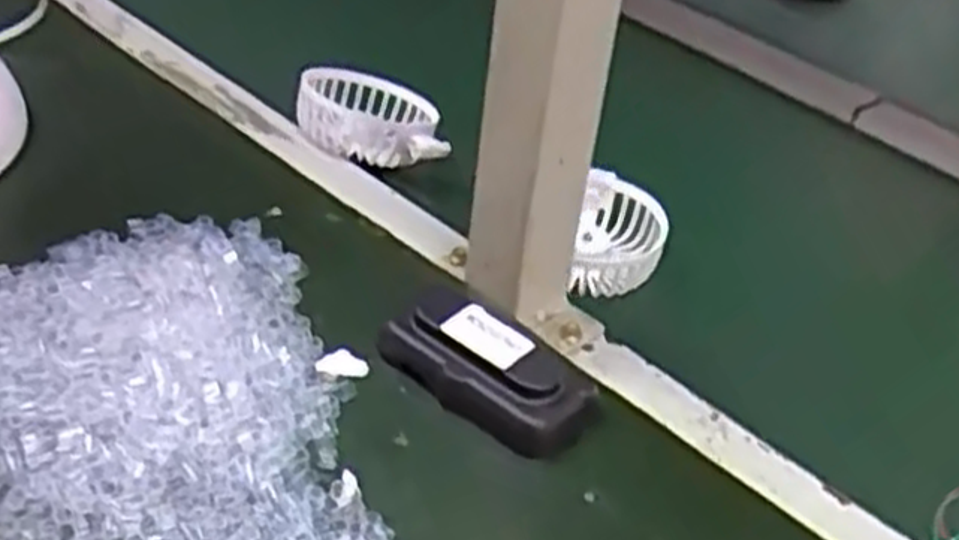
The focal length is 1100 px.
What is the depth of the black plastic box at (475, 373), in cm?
51.6
